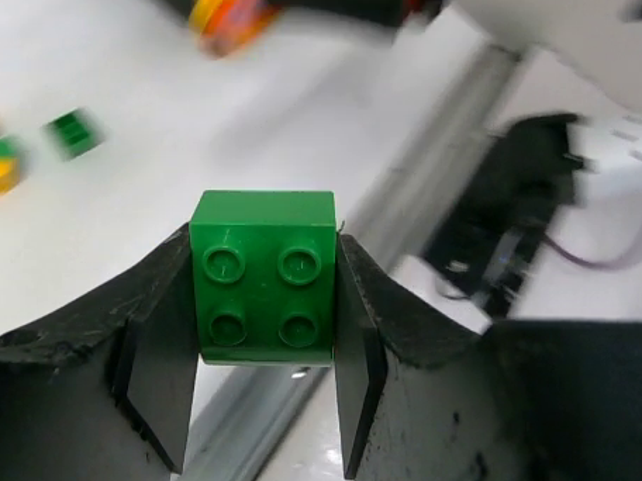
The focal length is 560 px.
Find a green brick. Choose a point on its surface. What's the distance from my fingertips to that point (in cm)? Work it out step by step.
Where the fingertips would meet: pixel (267, 239), depth ≈ 14.9 cm
Green brick: pixel (263, 246), depth ≈ 12.1 cm
Forward = object depth - fingertip depth = 12.1 - 14.9 = -2.8 cm
Right of the fingertips ≈ 0.0 cm
Down from the fingertips ≈ -0.2 cm
Distance = √(forward² + right² + down²) = √((-2.8)² + 0.0² + (-0.2)²) = 2.8 cm
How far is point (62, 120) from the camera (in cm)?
49.2
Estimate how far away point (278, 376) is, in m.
0.476
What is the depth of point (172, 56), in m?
0.577
